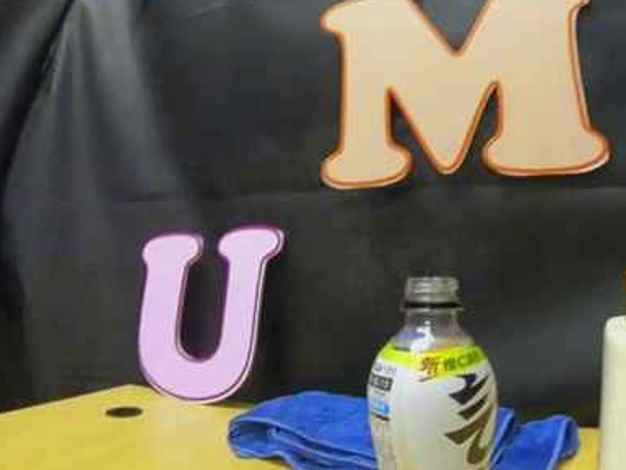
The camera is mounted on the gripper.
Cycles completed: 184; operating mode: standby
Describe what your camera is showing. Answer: An uncapped bottle with a white label stands by a crumpled blue cloth on a yellow surface, with two big decorative letters in front of a dark sheet.
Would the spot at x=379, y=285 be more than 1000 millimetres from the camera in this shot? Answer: no
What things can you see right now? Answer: I can see an orange letter M, a purple letter U, an open bottle, a blue cloth, a yellow tabletop, a black backdrop and part of a white object at the right edge.
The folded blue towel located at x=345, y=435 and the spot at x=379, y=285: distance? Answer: 244 millimetres
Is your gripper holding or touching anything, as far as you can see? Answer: Nothing that I can see
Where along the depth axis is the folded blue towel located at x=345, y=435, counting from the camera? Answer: 505 millimetres
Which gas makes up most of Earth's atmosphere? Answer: Nitrogen
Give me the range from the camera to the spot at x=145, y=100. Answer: 903 millimetres
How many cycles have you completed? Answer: I have completed 184 cycles.
